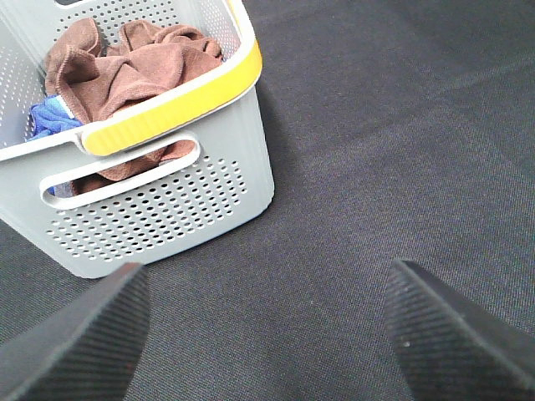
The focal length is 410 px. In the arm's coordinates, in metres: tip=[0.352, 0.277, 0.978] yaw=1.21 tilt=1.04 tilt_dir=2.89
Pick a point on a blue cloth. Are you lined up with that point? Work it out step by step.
Blue cloth: pixel (50, 117)
Spot straight below the gripper: below the picture
Offset right in the picture ≈ -0.275 m
Offset up in the picture ≈ 0.300 m
Picture right, in the arm's axes = (cos(yaw), sin(yaw)) = (cos(1.21), sin(1.21)) = (0.353, 0.936)
Picture up, in the arm's axes = (-sin(yaw), cos(yaw)) = (-0.936, 0.353)
Move = offset right · picture right + offset up · picture up = -0.275 · (0.353, 0.936) + 0.300 · (-0.936, 0.353) = (-0.378, -0.152) m
Target = tip + move = (0.352, 0.277) + (-0.378, -0.152) = (-0.026, 0.125) m
Distance to move = √((-0.378)² + (-0.152)²) = 0.407 m
Lined up (within 0.02 m)? 0.407 ≥ 0.02, so no
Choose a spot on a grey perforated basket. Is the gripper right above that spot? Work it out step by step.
Grey perforated basket: pixel (168, 210)
Spot straight below the gripper: below the picture
Offset right in the picture ≈ -0.115 m
Offset up in the picture ≈ 0.158 m
Picture right, in the arm's axes = (cos(yaw), sin(yaw)) = (cos(1.21), sin(1.21)) = (0.353, 0.936)
Picture up, in the arm's axes = (-sin(yaw), cos(yaw)) = (-0.936, 0.353)
Move = offset right · picture right + offset up · picture up = -0.115 · (0.353, 0.936) + 0.158 · (-0.936, 0.353) = (-0.188, -0.052) m
Target = tip + move = (0.352, 0.277) + (-0.188, -0.052) = (0.164, 0.225) m
Distance to move = √((-0.188)² + (-0.052)²) = 0.195 m
Lined up (within 0.02 m)? 0.195 ≥ 0.02, so no
